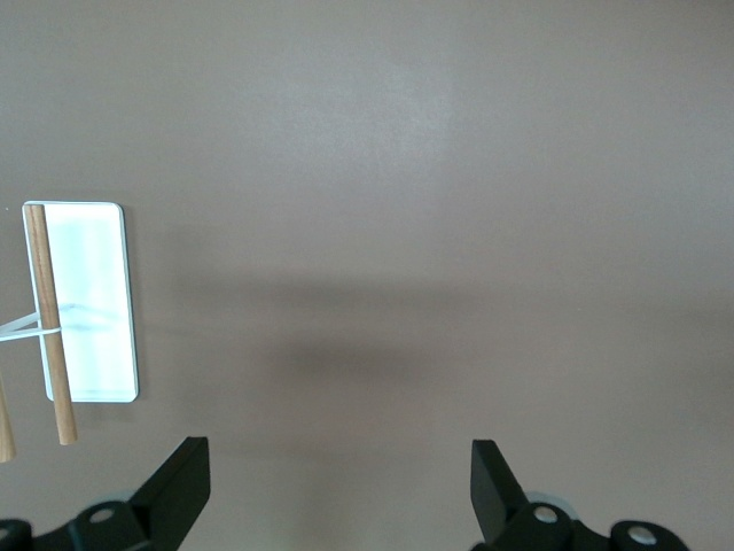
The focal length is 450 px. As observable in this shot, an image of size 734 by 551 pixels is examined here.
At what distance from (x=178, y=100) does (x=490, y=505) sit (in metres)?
0.500

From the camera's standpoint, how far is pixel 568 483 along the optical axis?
58.1 cm

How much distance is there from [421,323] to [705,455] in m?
0.419

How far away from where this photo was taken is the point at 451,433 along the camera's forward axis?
562 mm

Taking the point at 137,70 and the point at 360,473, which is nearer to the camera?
the point at 137,70

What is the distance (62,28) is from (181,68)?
0.126 m

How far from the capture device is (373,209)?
50.5 cm

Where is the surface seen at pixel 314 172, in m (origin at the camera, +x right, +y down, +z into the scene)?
(-0.062, -0.120, 0.495)

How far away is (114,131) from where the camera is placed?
48.3 cm

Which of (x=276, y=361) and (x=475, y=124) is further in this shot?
(x=276, y=361)

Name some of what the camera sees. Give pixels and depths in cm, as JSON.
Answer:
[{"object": "rack", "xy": [80, 301], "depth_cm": 51.7}]

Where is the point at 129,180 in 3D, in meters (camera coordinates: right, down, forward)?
(-0.270, -0.111, 0.493)

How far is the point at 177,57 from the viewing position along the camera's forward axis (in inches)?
18.46

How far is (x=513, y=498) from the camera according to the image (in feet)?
0.375

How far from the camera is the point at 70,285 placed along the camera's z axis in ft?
1.684

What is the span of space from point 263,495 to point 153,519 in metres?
0.518

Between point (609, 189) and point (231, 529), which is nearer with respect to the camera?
point (609, 189)

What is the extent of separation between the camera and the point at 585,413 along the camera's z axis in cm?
56.1
